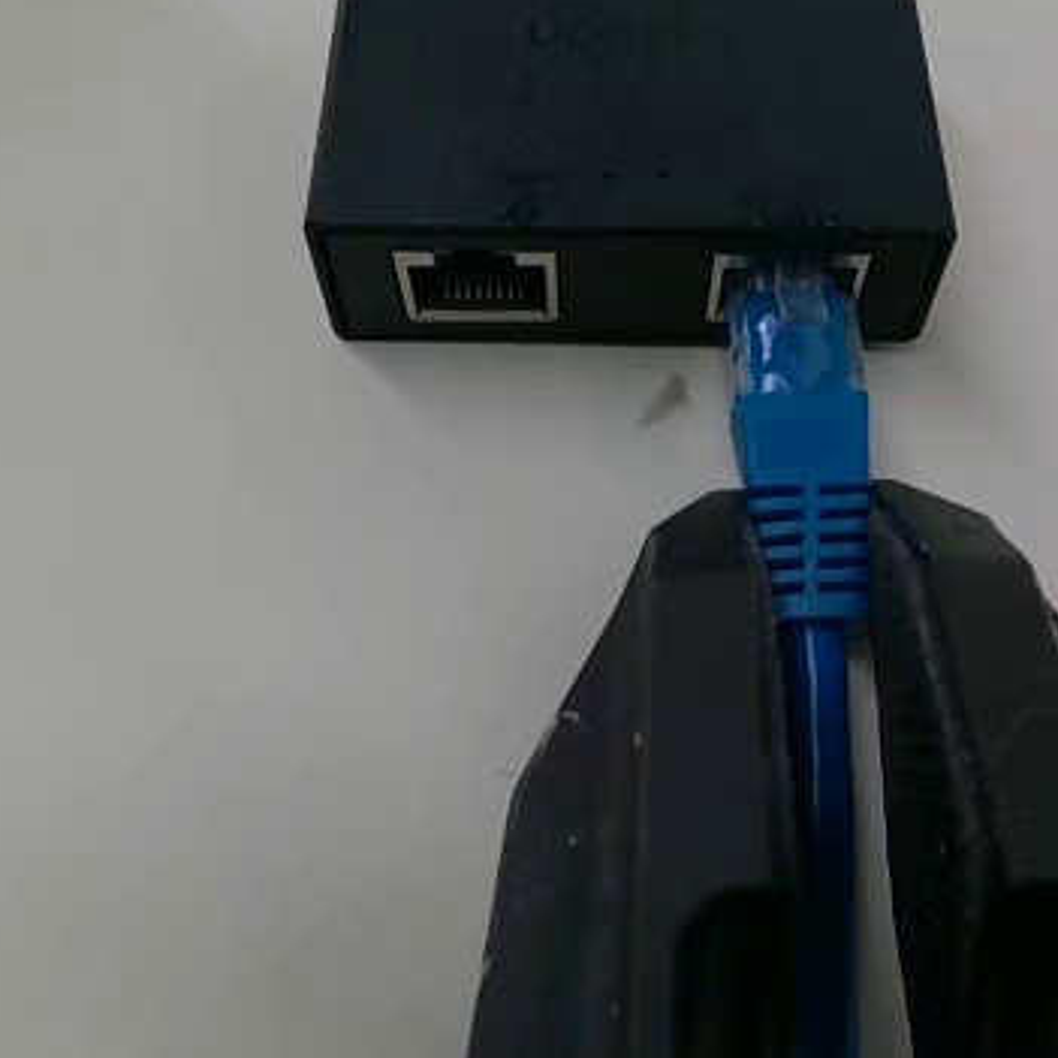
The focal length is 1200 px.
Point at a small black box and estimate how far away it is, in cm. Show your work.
Pixel: (631, 103)
Edges: (325, 106), (936, 112)
Apparent size = √((936 − 325)² + (112 − 106)²) = 611 px
True size ≈ 5.3 cm
Depth = focal length × true size / apparent size = 1200 × 5.3 / 611 = 10.4 cm
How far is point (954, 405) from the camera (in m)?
0.115
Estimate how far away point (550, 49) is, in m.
0.106
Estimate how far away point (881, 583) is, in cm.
8.4
